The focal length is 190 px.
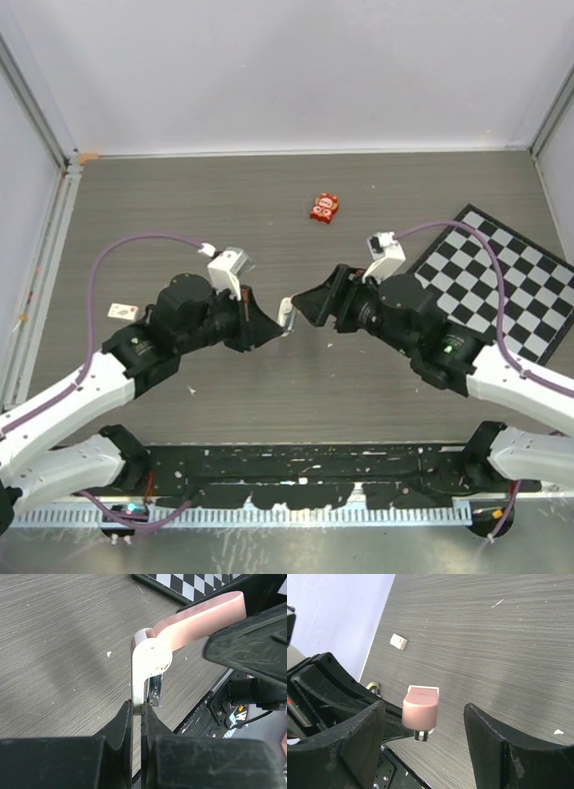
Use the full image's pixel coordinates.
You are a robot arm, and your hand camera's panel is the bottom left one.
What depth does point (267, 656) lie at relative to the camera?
10.5 cm

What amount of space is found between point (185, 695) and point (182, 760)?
39.1cm

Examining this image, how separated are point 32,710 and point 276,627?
0.266m

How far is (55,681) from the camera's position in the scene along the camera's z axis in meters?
0.267

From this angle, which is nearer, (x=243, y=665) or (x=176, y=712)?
(x=243, y=665)

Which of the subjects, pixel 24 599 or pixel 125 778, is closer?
pixel 125 778

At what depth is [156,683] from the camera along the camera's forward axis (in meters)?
0.145

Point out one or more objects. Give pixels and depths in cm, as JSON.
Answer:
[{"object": "stapler", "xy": [151, 654], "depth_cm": 12.2}]

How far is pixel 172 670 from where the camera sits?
1.313 ft

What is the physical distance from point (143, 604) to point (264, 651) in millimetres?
310

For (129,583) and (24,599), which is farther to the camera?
(129,583)

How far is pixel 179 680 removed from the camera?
0.408 m

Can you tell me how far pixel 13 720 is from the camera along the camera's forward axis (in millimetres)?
233

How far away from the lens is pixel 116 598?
1.123ft

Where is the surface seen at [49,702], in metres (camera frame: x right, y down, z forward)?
(-0.128, 0.028, 0.259)

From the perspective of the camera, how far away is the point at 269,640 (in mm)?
100

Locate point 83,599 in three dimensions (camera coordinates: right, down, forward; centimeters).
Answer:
(-9.5, -13.0, 30.6)

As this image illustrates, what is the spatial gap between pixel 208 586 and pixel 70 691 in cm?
41.0
